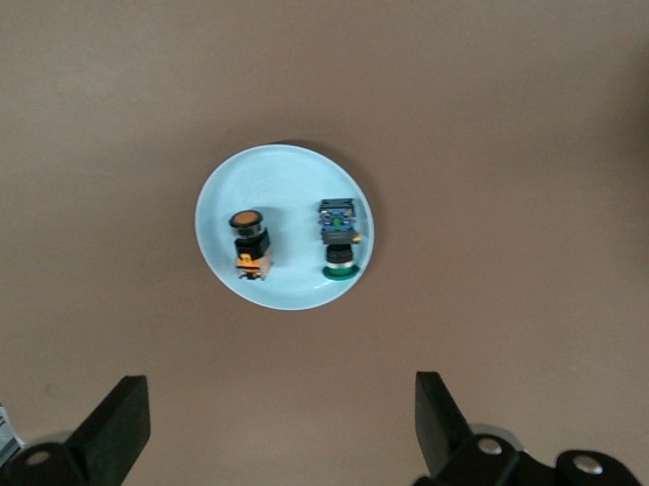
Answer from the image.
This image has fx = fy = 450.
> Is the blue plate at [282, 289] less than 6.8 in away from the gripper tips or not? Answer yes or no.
no
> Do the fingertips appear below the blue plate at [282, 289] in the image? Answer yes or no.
yes
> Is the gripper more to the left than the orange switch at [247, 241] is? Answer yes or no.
no
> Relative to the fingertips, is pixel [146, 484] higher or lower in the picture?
lower
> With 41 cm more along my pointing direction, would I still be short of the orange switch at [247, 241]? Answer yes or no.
no
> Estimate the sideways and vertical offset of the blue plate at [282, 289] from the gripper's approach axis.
left by 1.0 in and down by 2.1 in
